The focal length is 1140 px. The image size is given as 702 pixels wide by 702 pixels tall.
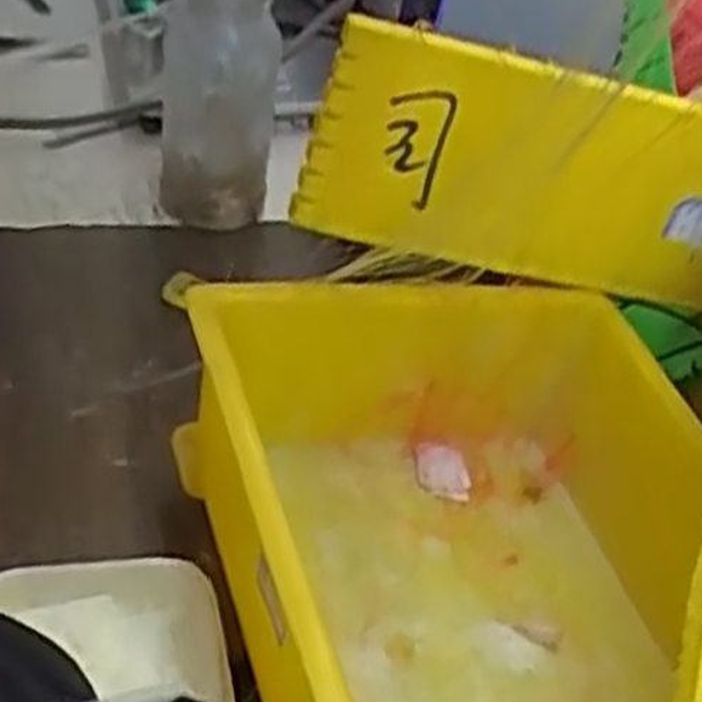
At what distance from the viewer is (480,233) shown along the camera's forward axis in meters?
0.472

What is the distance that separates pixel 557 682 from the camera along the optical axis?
40.4 centimetres

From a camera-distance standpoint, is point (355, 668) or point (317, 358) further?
point (317, 358)

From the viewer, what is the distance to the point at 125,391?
0.510 metres

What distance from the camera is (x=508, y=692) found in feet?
1.297

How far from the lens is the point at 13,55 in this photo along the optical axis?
28.32 inches

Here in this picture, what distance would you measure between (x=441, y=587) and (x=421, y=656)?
35 millimetres

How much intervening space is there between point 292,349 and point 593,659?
162mm

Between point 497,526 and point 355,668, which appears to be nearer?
point 355,668

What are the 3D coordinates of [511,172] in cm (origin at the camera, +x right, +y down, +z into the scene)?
(6.2, -6.8, 45.7)

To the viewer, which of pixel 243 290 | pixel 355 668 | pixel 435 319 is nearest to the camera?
pixel 355 668

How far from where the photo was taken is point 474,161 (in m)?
0.455

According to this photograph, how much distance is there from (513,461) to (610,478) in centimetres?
4.1

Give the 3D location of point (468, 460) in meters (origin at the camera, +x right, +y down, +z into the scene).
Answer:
(0.050, 0.047, 0.491)

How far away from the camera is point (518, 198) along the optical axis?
1.522 ft

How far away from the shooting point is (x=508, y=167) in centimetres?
45.7

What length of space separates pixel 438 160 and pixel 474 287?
0.055m

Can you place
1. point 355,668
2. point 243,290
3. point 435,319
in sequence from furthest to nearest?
point 435,319 → point 243,290 → point 355,668

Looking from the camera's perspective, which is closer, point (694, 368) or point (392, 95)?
point (392, 95)

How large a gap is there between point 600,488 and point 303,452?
12.7 centimetres

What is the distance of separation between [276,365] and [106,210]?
0.656 feet

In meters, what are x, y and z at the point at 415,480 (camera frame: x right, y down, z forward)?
(0.026, 0.053, 0.471)

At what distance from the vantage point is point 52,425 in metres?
0.493
